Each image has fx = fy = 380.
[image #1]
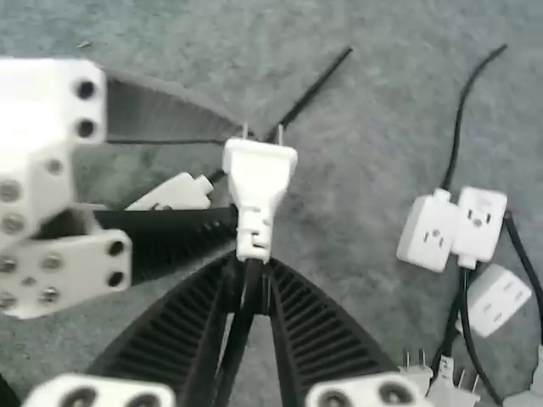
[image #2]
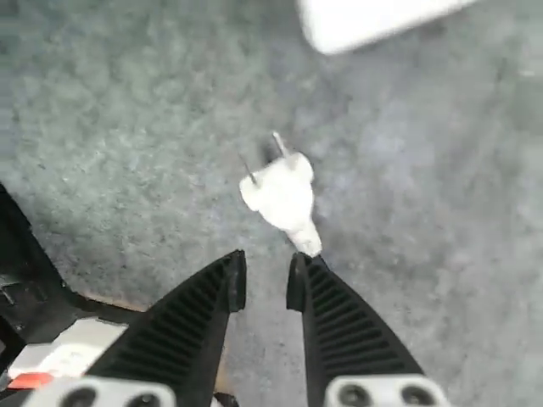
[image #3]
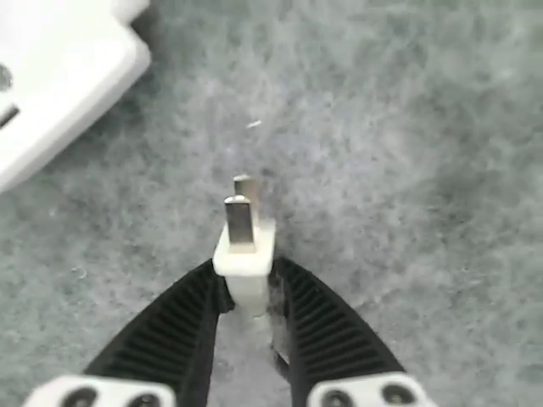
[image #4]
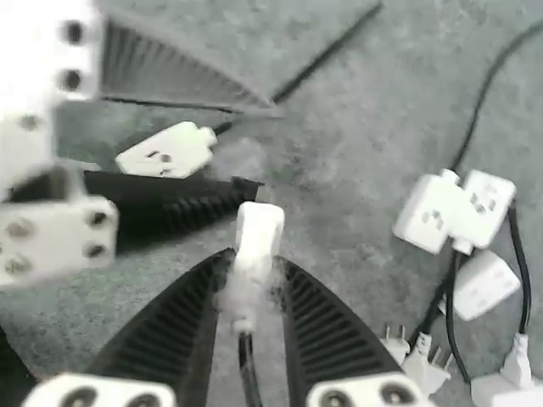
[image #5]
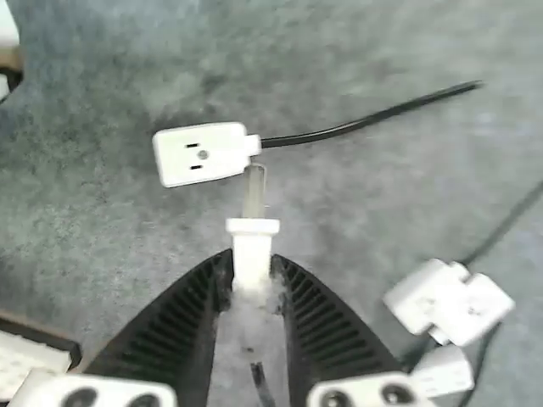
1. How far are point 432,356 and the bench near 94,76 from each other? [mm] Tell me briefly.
Roughly 291 millimeters.
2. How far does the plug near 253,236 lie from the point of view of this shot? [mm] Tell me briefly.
About 118 millimeters.
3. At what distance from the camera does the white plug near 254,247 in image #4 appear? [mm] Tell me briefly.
I'd estimate 115 millimeters.
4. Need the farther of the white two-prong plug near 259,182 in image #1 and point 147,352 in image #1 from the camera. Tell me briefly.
That would be the white two-prong plug near 259,182 in image #1.
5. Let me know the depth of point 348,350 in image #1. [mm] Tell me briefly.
Its depth is about 87 millimeters.
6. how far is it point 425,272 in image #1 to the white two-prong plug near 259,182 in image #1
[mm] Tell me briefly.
My estimate is 210 millimeters.
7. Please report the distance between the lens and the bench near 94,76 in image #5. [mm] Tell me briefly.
Maybe 204 millimeters.
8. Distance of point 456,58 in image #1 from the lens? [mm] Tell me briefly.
Somewhere near 286 millimeters.
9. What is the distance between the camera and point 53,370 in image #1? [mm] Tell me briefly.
The depth is 243 millimeters.
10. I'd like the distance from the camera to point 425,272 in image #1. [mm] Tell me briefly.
It's 284 millimeters away.
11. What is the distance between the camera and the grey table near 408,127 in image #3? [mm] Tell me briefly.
That's 98 millimeters.
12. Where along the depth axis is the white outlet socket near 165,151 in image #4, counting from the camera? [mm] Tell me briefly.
Depth: 224 millimeters.
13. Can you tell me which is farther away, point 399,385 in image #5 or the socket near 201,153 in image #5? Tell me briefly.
The socket near 201,153 in image #5 is further.
